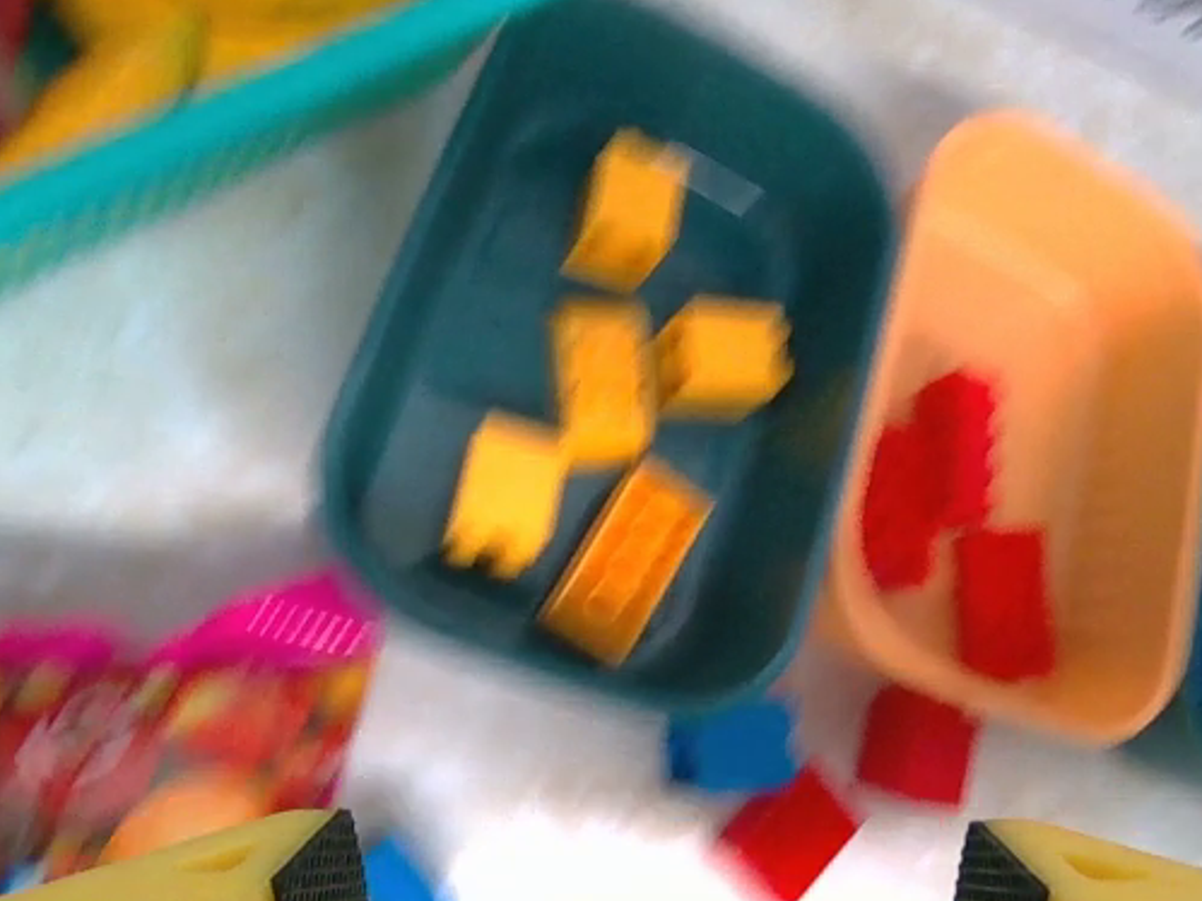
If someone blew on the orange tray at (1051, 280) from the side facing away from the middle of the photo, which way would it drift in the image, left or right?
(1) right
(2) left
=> (2)
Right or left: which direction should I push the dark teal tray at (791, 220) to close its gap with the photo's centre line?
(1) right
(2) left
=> (2)
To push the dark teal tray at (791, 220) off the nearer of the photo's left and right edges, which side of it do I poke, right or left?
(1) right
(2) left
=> (2)
